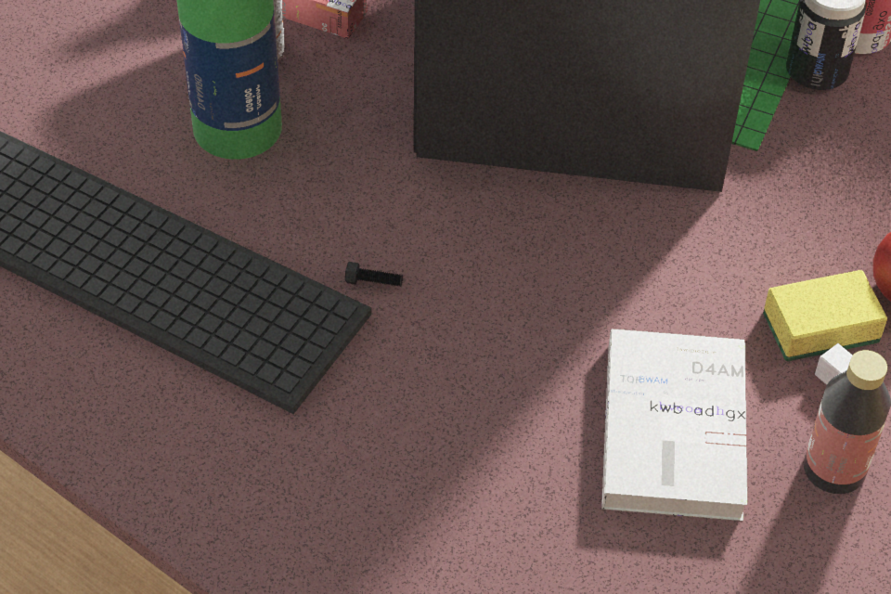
Prompt: What's the straight distance from the spot at (643, 145) over to the spot at (569, 567) (metres)?
Response: ~0.44m

Prompt: So how far away from us is the keyboard at (170, 278) in this picture (metres)?
Response: ~1.70m

Prompt: How far does the bolt at (370, 276) lie from the point of view of this shot (metres)?
Response: ~1.72m

Prompt: camera to the book at (675, 425) distance pls
(in metres)
Response: ~1.60m

